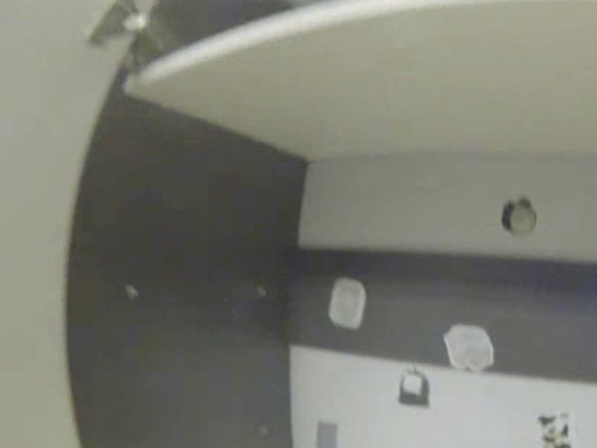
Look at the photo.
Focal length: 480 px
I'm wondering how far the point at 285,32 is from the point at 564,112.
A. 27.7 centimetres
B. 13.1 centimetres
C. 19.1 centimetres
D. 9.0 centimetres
C
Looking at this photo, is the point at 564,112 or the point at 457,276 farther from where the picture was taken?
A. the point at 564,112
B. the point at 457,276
B
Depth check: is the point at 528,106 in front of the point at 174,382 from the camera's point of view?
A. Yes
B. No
A
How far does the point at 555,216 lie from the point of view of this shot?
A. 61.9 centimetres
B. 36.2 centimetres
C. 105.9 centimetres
B
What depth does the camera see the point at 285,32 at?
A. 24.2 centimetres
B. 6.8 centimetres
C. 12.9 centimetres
A
